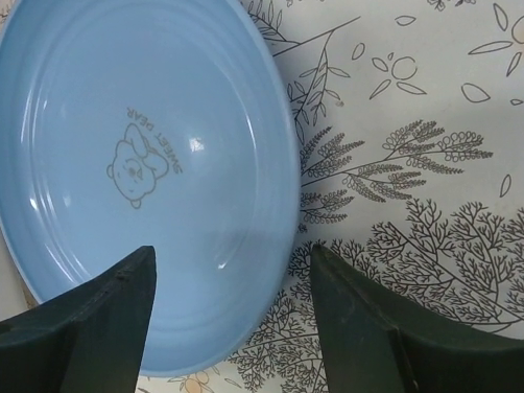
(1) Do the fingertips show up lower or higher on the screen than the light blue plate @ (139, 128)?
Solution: In the photo, the fingertips appear lower than the light blue plate @ (139, 128).
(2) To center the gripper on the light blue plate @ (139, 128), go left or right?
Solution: Confirmed: left.
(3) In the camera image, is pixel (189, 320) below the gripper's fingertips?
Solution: Yes.
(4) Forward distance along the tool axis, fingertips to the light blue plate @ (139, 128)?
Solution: Close to 76 mm.
